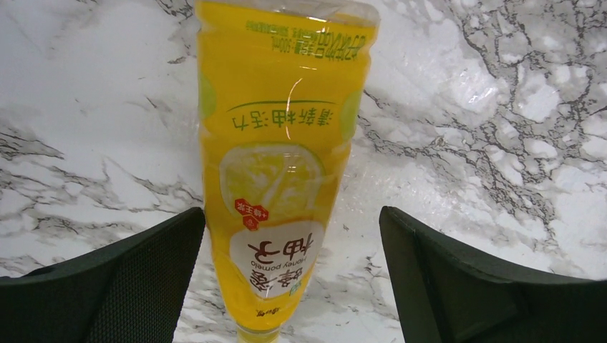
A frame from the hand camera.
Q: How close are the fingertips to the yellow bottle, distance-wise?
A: 7.4 centimeters
